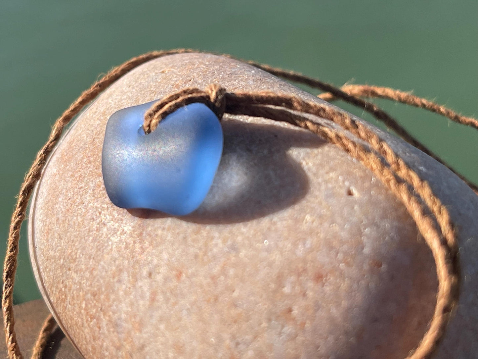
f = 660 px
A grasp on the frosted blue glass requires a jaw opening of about 17 millimetres.
